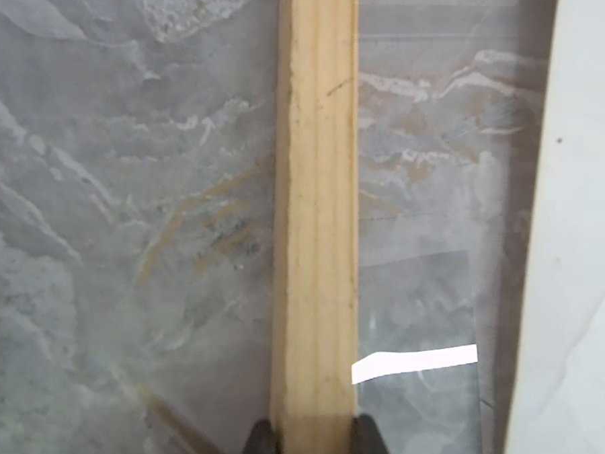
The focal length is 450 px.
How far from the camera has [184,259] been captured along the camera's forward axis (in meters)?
0.108

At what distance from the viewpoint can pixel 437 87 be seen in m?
0.121

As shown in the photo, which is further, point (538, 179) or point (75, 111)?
point (538, 179)

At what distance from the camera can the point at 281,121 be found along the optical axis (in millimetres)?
105

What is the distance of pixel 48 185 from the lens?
103 mm

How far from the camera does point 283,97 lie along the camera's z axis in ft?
0.345

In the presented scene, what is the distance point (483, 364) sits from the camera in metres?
0.121

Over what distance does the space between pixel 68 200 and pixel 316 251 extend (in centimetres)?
5.7

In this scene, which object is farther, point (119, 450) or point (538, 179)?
point (538, 179)

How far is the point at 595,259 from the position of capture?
127 mm

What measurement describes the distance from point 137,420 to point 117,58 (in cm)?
7.8

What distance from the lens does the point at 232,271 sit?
110mm

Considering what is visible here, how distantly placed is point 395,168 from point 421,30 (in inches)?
1.48

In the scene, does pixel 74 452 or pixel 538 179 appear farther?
pixel 538 179

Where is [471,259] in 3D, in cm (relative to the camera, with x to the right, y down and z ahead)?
(4.5, 0.8, 12.1)

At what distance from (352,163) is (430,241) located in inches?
1.28

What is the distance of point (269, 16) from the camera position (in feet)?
0.373

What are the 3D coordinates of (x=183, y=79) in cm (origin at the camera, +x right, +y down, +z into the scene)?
(-2.9, -3.4, 10.9)

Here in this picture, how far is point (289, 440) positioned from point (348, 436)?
12 mm

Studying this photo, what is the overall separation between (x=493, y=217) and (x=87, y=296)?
0.339ft

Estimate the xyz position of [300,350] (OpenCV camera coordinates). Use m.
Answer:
(0.000, 0.024, 0.098)
